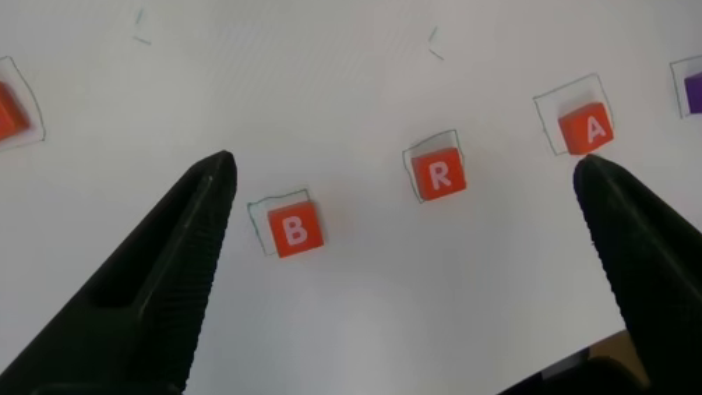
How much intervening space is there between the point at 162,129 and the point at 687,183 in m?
0.40

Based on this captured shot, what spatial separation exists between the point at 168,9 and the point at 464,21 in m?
0.19

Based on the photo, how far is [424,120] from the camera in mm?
308

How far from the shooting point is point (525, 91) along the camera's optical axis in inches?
12.54

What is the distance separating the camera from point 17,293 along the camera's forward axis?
27.8 centimetres

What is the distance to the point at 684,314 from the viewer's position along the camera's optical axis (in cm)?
8.2

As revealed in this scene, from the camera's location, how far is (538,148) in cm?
32.6

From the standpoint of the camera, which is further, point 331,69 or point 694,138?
point 694,138

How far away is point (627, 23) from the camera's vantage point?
326 millimetres

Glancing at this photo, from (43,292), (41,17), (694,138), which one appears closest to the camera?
(41,17)

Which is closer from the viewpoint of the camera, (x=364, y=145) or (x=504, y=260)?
(x=364, y=145)

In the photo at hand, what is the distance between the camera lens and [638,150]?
343 millimetres

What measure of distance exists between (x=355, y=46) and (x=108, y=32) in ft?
0.49

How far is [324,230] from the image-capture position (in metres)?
0.31

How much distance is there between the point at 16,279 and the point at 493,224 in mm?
311

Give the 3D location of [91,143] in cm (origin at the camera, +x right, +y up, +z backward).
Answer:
(-15.5, 3.3, -27.3)

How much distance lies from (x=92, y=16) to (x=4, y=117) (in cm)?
7.5

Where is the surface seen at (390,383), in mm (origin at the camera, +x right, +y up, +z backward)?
(29, -135, -330)

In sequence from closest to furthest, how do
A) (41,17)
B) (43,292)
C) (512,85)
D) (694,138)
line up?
(41,17) < (43,292) < (512,85) < (694,138)

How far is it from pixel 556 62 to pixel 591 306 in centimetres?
19.3

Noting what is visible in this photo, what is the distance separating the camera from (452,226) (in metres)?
0.32

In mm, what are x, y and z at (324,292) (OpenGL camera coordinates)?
(-18, -65, -312)

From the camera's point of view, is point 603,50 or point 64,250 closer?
point 64,250
